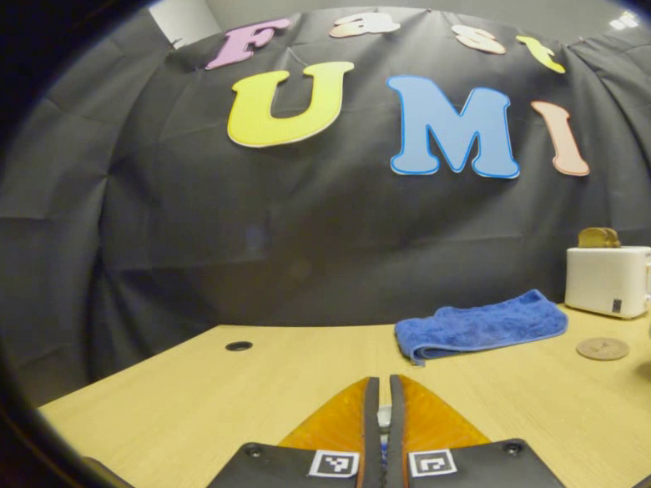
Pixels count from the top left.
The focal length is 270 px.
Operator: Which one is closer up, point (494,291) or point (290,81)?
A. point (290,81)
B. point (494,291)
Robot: B
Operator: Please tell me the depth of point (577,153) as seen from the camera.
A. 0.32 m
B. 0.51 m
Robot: B
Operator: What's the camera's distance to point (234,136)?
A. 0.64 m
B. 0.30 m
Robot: A
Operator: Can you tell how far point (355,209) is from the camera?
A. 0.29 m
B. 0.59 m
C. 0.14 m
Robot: B
